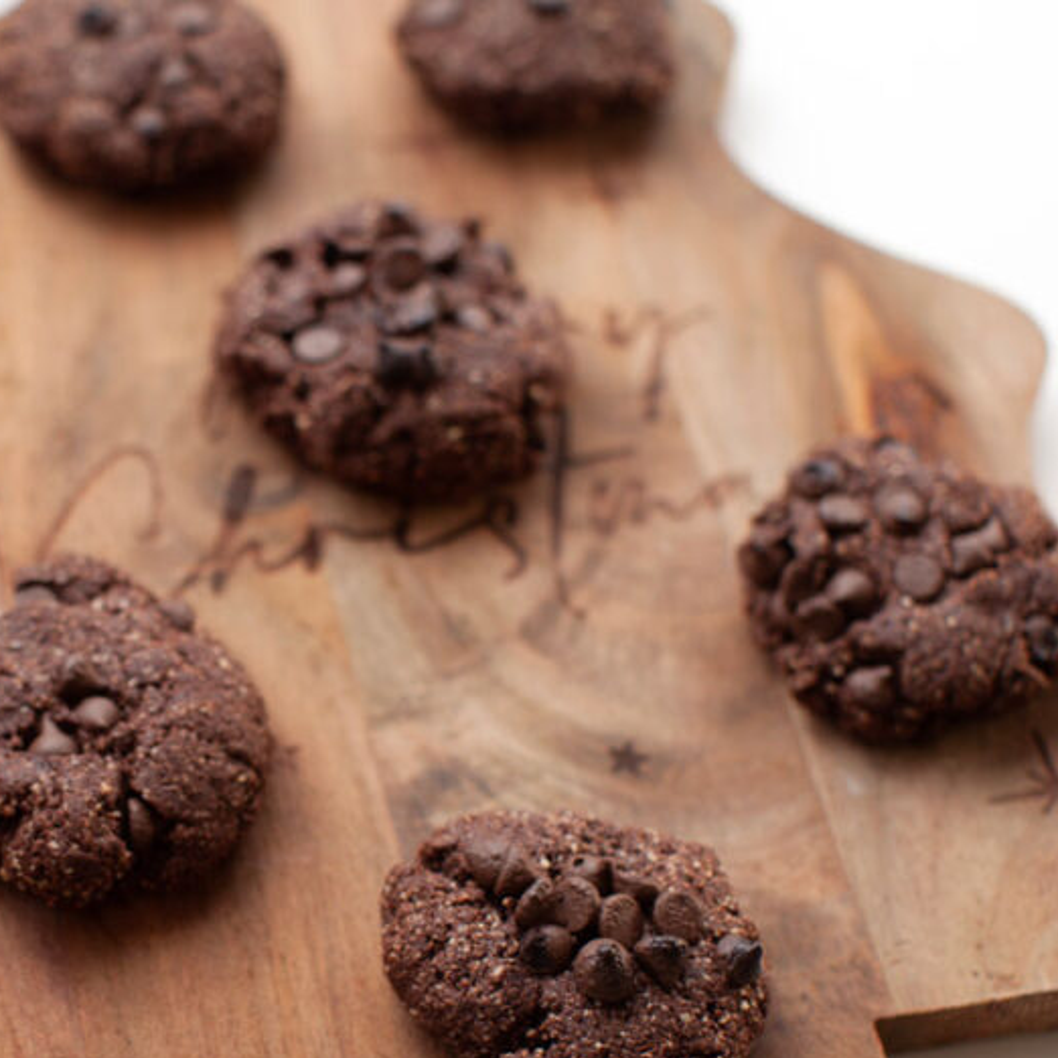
Straight-line distance, the chocolate cookie at pixel [576, 961] to the double chocolate cookie at pixel [80, 736]?
Answer: 3 inches
How far into the scene is the chocolate cookie at pixel [576, 961], counting from the camera?
Answer: 17 inches
